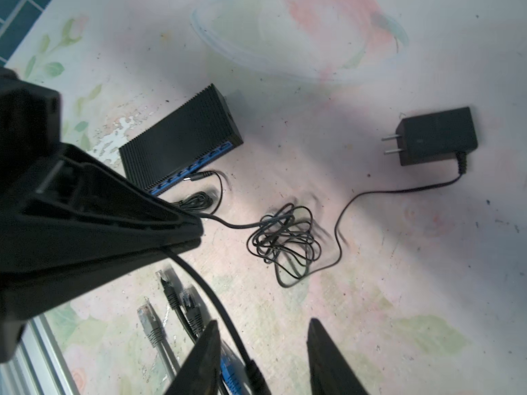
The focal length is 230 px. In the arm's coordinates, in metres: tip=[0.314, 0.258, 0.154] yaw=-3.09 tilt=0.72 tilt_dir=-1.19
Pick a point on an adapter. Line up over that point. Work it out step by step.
Adapter: pixel (437, 135)
Going straight down, the gripper lands at: (297, 285)
Gap right in the picture: about 0.123 m
Gap up in the picture: about 0.118 m
Picture right, in the arm's axes = (cos(yaw), sin(yaw)) = (cos(-3.09), sin(-3.09)) = (-0.999, -0.052)
Picture up, in the arm's axes = (-sin(yaw), cos(yaw)) = (0.052, -0.999)
Move = gap right * picture right + gap up * picture up = 0.123 * (-0.999, -0.052) + 0.118 * (0.052, -0.999) = (-0.117, -0.124) m
Goal = tip + move = (0.314, 0.258) + (-0.117, -0.124) = (0.197, 0.134) m
Distance to move = sqrt((-0.117)^2 + (-0.124)^2) = 0.170 m
Already lined up (within 0.02 m)? 0.170 >= 0.02, so no
